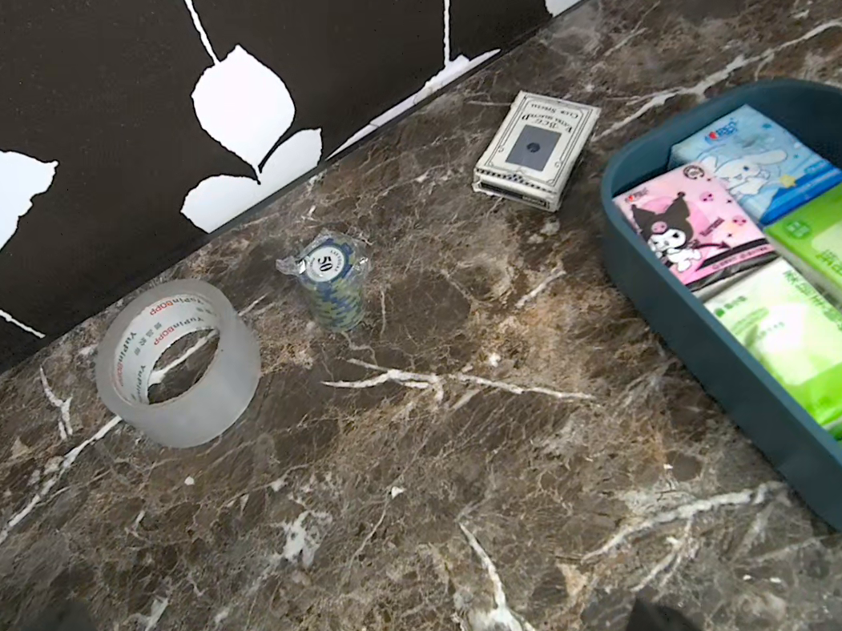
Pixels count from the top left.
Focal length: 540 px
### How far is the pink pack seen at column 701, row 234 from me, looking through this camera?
11.6 inches, roughly.

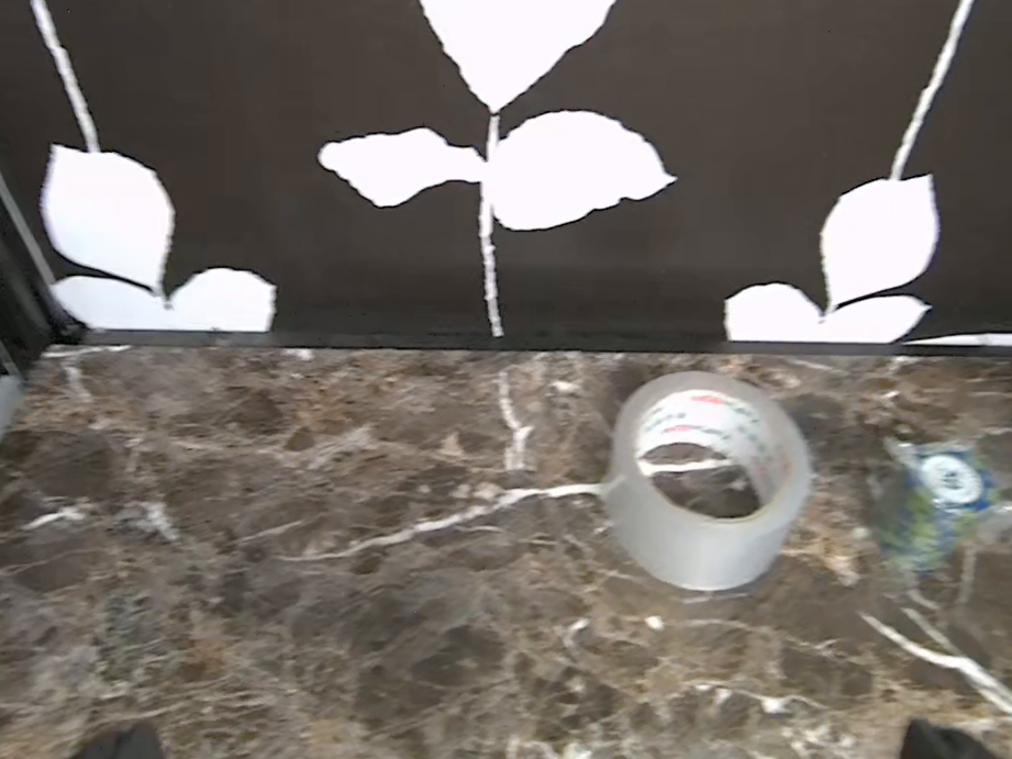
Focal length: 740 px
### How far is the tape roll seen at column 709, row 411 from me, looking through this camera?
16.2 inches, roughly.

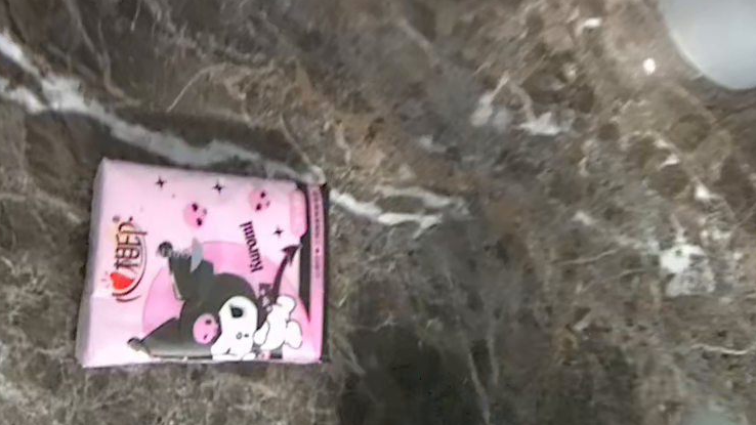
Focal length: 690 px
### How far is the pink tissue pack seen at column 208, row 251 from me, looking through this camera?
7.9 inches, roughly.

